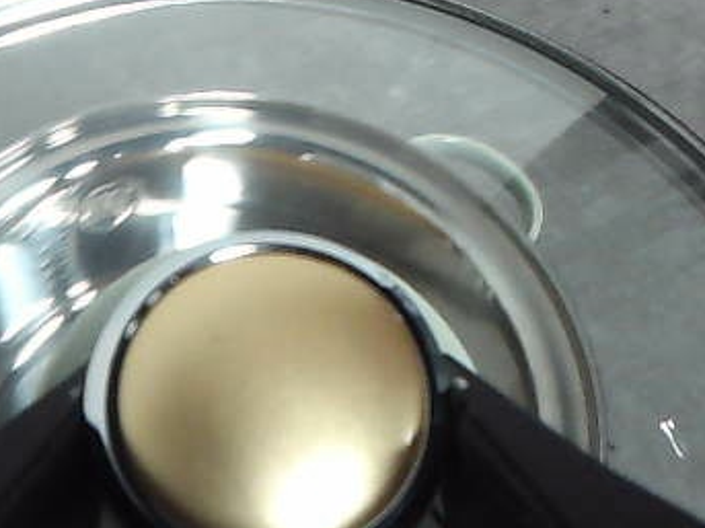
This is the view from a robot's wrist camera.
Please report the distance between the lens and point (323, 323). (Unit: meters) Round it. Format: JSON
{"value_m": 0.11}
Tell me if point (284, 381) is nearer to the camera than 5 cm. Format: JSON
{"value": false}
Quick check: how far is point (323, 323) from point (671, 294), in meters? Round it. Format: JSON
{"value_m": 0.46}
